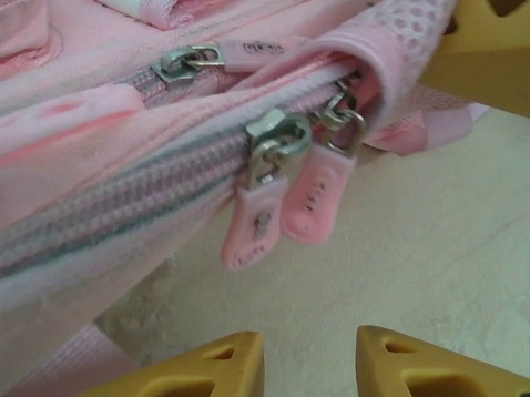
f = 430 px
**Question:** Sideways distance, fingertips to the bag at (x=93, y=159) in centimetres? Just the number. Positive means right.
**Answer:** -3.4

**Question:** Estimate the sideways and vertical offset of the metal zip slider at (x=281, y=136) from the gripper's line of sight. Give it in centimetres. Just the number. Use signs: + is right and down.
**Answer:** [-0.5, -4.7]

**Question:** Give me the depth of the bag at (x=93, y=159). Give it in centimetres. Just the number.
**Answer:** 6.8

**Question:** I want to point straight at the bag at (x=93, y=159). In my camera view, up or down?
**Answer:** up

